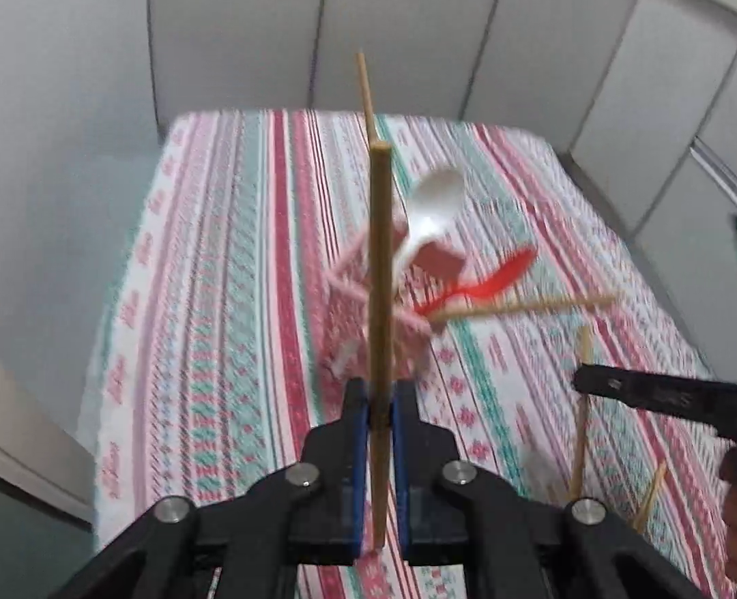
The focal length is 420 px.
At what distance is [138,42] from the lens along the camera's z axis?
0.652 metres

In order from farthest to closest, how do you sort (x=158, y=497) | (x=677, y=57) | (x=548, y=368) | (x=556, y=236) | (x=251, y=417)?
1. (x=677, y=57)
2. (x=556, y=236)
3. (x=548, y=368)
4. (x=251, y=417)
5. (x=158, y=497)

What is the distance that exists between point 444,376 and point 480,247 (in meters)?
0.161

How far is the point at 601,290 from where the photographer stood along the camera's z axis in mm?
400

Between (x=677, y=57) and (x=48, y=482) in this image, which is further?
(x=677, y=57)

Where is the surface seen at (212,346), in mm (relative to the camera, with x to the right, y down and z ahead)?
(-113, 34, 289)

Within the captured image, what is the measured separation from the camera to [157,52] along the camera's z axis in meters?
0.725

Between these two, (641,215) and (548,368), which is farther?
(641,215)

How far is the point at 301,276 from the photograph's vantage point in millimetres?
348

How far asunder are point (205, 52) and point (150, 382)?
2.665 ft

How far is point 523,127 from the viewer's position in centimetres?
106.0

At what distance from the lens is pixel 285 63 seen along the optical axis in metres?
0.836

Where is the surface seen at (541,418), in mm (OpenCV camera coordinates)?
(132, 92, 294)

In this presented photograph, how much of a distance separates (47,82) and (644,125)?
1.205 m

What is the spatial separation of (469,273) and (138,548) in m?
0.363

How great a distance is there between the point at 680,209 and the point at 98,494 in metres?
1.076

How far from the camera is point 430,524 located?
6.6cm

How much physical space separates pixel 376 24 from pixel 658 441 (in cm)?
92.9

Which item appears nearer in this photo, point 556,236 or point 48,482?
point 48,482

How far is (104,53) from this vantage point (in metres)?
0.515

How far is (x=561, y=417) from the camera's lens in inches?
11.66

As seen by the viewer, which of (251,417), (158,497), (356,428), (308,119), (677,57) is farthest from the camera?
(677,57)

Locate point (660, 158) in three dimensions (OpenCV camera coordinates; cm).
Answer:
(69.5, -33.3, 78.5)
